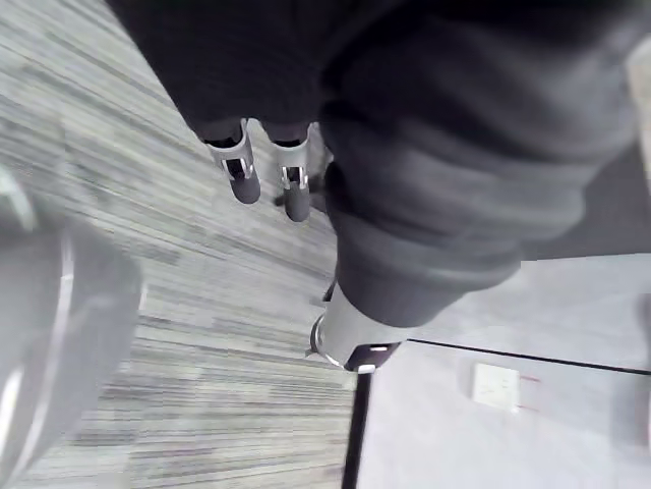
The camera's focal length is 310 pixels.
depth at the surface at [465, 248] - 62 millimeters
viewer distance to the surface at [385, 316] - 86 millimeters
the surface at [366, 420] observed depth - 879 millimeters
